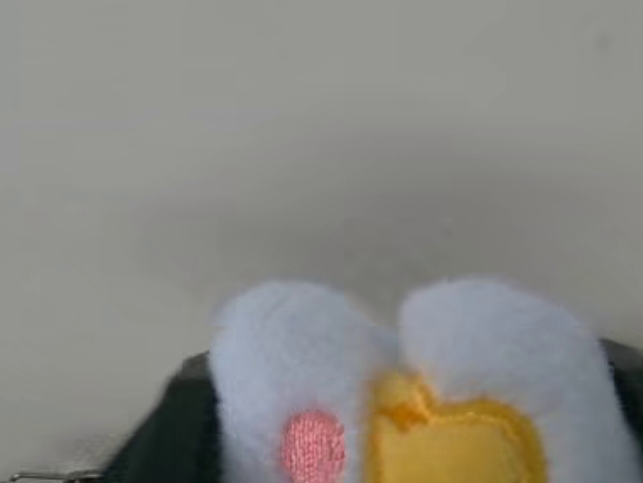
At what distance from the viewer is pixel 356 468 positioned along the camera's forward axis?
0.06 m

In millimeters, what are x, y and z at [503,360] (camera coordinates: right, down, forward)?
(19, 13, 68)

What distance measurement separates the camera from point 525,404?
6.5cm

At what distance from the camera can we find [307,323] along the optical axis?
0.254 feet

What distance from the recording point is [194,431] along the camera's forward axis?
0.07 m

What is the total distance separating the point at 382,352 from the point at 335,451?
0.01 m

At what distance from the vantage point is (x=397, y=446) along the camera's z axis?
0.06 meters

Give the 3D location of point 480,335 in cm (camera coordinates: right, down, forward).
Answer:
(1.7, 1.0, 7.0)

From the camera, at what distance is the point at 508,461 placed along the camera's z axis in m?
0.06

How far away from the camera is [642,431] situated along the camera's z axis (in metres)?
0.07

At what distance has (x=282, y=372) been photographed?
0.234 feet

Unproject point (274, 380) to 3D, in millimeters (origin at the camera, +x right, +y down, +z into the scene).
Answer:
(-5, 15, 71)

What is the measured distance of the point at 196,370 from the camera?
79mm

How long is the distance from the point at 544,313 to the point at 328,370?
26 mm
